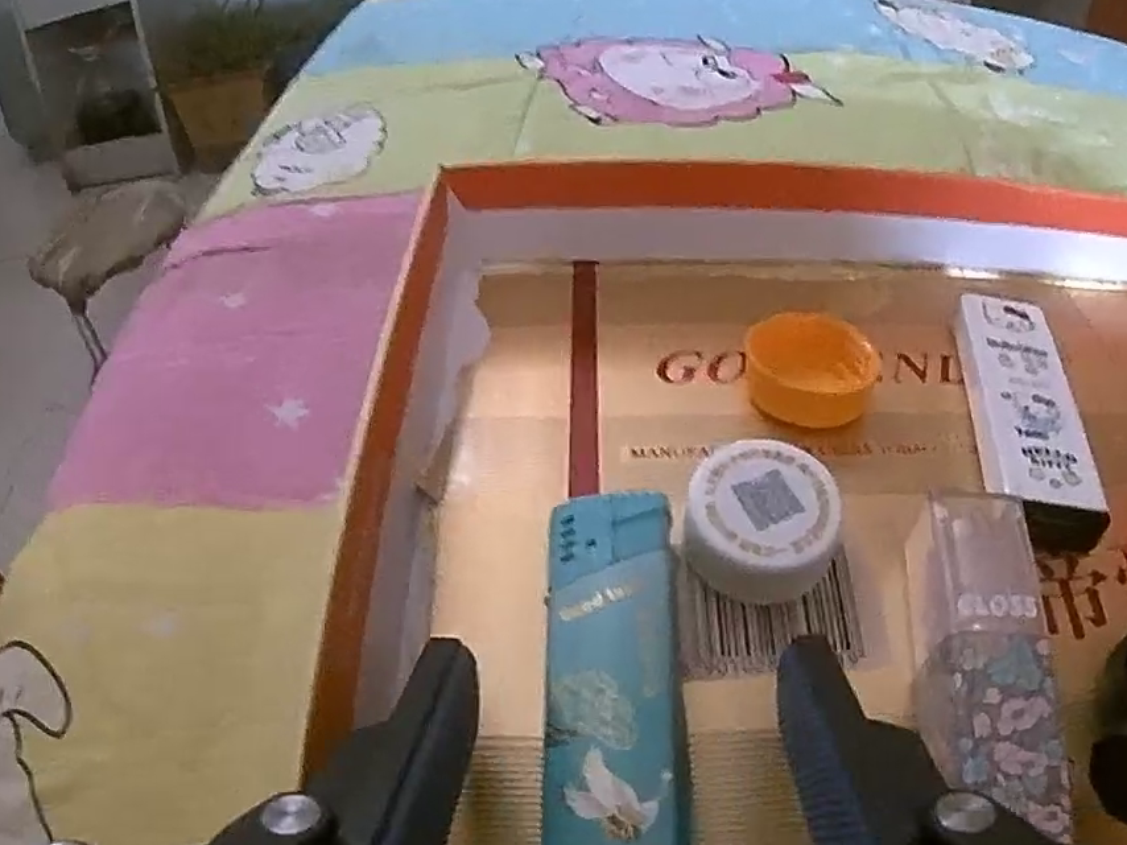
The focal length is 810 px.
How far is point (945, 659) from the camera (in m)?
0.122
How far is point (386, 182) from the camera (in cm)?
25.7
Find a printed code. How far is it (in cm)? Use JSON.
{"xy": [725, 635], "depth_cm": 14.3}
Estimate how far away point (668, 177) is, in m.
0.203
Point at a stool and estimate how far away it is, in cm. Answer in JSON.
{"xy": [110, 230], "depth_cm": 93.1}
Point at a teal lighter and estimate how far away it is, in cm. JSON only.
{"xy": [615, 839], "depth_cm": 10.8}
